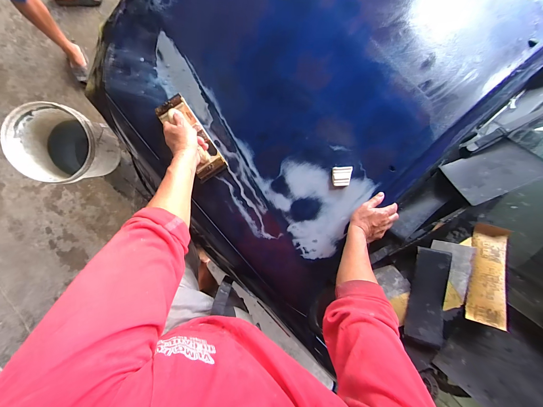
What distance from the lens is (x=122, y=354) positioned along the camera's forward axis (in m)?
0.202

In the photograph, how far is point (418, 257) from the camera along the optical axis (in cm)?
63.0

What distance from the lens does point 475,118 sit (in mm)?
716

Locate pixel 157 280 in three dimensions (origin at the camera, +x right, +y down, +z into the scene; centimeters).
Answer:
(-14.5, 9.8, 29.3)

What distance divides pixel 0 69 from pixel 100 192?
105.8 cm

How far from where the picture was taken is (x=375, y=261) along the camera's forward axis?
648 millimetres

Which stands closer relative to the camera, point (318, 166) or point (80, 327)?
point (80, 327)

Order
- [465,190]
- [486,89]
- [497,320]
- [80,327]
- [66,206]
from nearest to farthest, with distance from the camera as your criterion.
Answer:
1. [80,327]
2. [497,320]
3. [465,190]
4. [486,89]
5. [66,206]

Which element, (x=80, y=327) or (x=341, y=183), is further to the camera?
(x=341, y=183)

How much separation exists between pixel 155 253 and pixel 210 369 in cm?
16.7

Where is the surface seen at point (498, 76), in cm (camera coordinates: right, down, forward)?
(69.4, -39.0, 70.2)

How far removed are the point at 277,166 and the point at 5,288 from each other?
8.027ft

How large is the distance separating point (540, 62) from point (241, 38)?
3.275 ft

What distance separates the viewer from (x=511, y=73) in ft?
2.390

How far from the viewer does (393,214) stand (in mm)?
629

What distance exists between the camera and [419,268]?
24.74 inches

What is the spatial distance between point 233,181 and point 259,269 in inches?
11.21

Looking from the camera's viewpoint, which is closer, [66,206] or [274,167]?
[274,167]

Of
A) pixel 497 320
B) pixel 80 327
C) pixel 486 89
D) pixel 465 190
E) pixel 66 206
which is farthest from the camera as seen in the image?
pixel 66 206

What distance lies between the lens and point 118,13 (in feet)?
2.191

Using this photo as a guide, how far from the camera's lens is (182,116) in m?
0.528

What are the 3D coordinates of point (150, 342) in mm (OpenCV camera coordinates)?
(-129, 148, 244)

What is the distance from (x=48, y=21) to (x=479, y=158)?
2243 millimetres
